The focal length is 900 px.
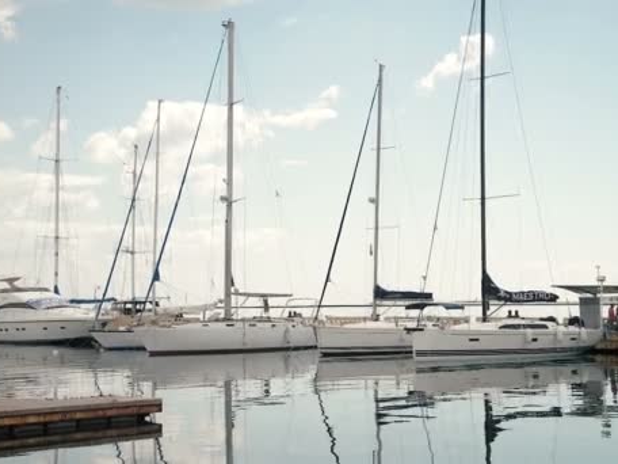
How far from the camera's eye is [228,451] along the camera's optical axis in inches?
674

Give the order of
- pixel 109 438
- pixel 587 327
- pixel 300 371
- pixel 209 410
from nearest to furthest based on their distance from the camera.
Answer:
pixel 109 438 < pixel 209 410 < pixel 300 371 < pixel 587 327

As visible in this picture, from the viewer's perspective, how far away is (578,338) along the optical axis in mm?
43113

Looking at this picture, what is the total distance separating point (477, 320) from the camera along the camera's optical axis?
4376 centimetres

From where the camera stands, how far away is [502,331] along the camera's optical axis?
4126cm

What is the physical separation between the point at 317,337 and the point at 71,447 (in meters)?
27.9

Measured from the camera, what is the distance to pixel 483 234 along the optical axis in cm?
4348

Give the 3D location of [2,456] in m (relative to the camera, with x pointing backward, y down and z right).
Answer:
(-16.52, 4.11, -5.62)

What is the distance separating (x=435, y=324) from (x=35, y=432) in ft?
98.2

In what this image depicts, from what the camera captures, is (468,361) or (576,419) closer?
(576,419)

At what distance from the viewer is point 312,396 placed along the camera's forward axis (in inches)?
1056

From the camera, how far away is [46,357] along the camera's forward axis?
48135mm

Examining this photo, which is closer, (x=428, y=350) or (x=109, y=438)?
(x=109, y=438)

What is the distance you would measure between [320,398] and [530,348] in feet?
59.9

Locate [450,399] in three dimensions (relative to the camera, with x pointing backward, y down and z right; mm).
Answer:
(-25881, 4795, 4057)

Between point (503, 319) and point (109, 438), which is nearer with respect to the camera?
point (109, 438)

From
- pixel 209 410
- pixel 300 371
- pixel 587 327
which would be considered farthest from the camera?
pixel 587 327

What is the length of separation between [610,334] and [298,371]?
1724cm

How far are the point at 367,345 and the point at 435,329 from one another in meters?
5.56

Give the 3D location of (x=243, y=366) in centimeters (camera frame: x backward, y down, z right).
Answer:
(-3931, 587, -286)

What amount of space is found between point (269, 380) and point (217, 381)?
193 centimetres

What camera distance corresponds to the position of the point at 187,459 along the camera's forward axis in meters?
16.2

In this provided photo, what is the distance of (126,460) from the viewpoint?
1606 cm
